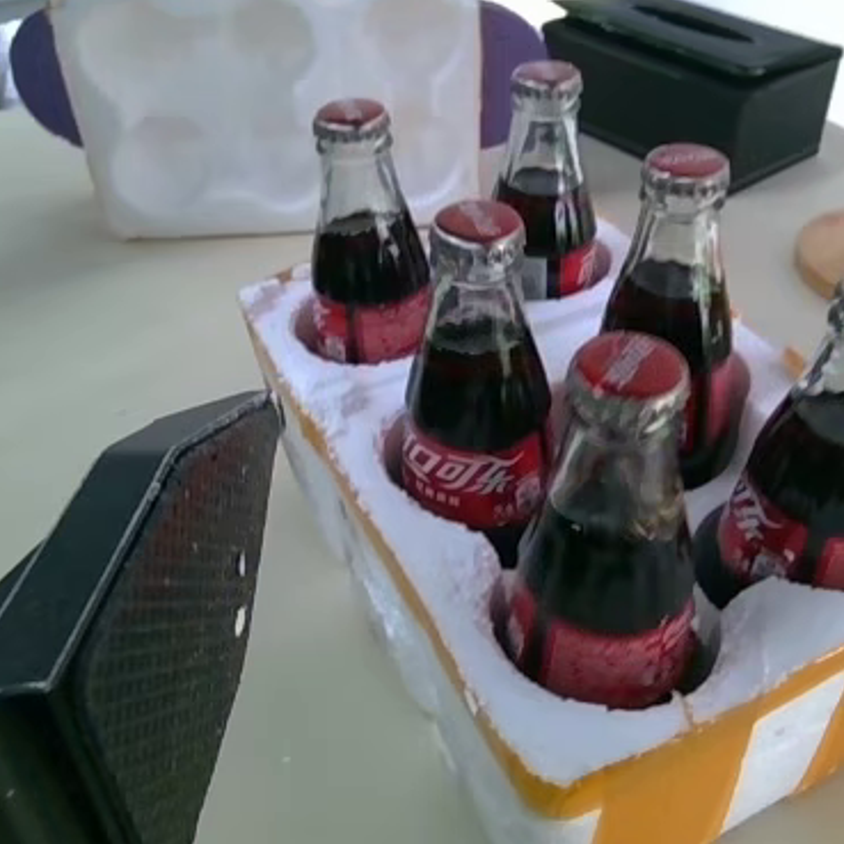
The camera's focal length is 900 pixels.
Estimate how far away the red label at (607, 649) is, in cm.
23.6
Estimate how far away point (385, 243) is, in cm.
33.6
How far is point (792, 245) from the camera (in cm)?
61.4
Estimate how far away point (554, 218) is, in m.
0.374
